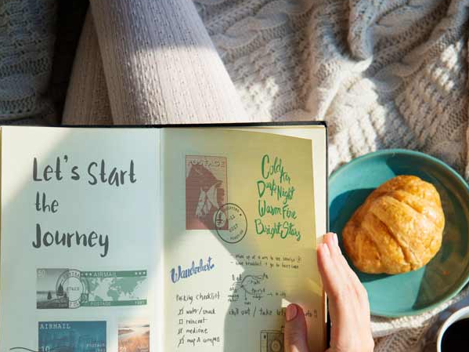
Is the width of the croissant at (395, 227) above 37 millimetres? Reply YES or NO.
YES.
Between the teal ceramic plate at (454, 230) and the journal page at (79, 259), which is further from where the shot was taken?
The teal ceramic plate.
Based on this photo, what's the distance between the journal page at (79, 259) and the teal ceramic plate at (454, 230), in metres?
About 0.387 metres.
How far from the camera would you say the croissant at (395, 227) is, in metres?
About 0.639 metres.
